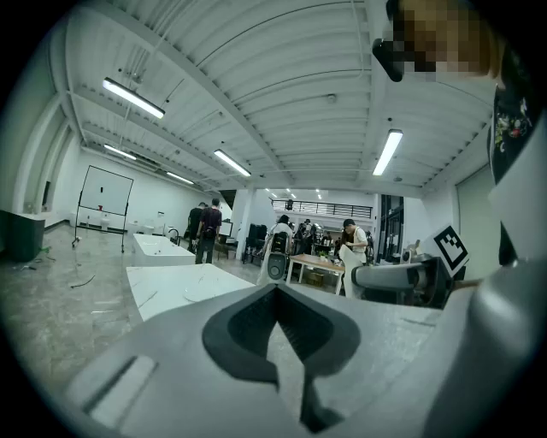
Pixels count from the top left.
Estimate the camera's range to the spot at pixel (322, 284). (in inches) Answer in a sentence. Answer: The depth of the spot at pixel (322, 284) is 122.3 inches.
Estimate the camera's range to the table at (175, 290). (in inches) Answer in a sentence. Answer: The depth of the table at (175, 290) is 21.1 inches.
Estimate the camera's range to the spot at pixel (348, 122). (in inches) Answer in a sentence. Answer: The depth of the spot at pixel (348, 122) is 59.2 inches.
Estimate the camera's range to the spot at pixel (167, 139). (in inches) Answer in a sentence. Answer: The depth of the spot at pixel (167, 139) is 86.9 inches.
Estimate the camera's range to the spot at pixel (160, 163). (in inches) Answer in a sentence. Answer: The depth of the spot at pixel (160, 163) is 144.1 inches.
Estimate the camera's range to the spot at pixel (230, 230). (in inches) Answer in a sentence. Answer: The depth of the spot at pixel (230, 230) is 154.3 inches.
